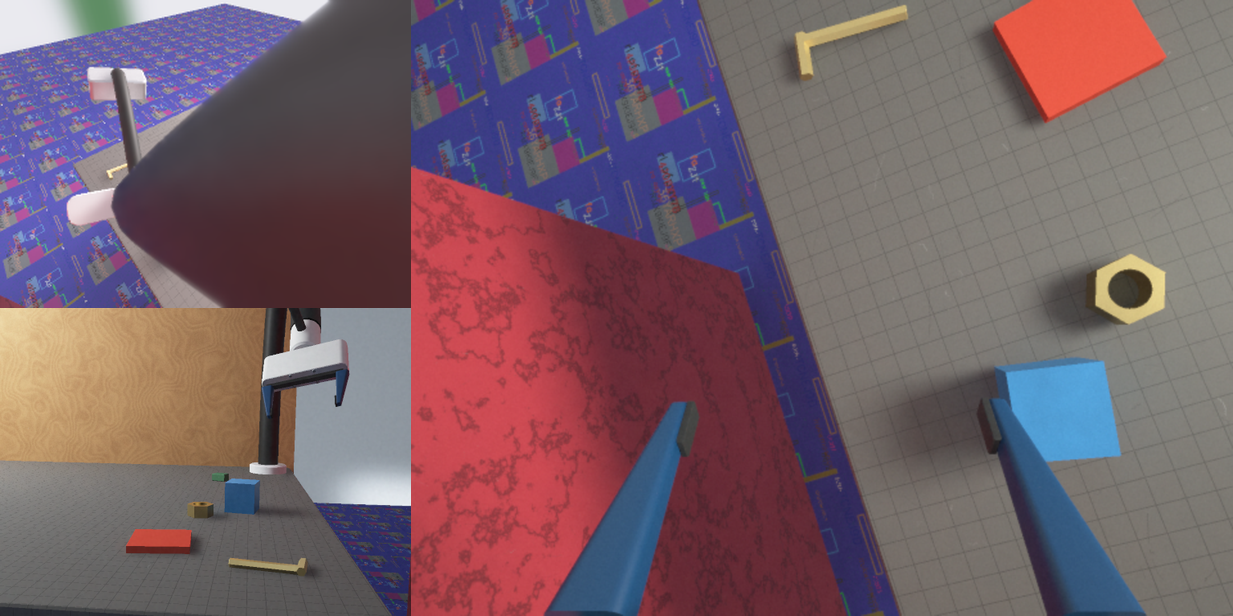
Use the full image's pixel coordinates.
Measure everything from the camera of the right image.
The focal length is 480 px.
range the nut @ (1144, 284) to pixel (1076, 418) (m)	0.087
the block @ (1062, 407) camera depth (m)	0.230
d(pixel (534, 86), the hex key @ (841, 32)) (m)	1.499
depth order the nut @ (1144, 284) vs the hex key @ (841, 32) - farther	hex key
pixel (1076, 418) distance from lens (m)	0.229
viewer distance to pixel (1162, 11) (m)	0.271
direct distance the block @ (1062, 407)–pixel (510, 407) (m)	0.491
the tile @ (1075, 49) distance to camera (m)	0.272
